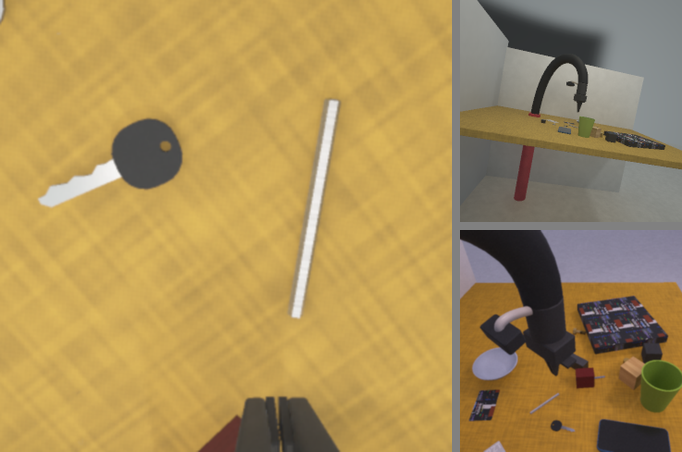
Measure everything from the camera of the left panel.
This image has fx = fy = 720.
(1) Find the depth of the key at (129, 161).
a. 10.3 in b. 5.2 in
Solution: a.
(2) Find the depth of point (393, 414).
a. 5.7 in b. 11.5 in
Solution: b.
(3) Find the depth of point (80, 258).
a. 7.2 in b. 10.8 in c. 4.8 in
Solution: b.
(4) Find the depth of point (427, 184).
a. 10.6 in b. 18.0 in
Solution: a.
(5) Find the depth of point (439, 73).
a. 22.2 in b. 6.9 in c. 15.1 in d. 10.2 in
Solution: d.
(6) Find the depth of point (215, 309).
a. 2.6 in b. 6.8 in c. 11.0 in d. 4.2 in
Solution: c.
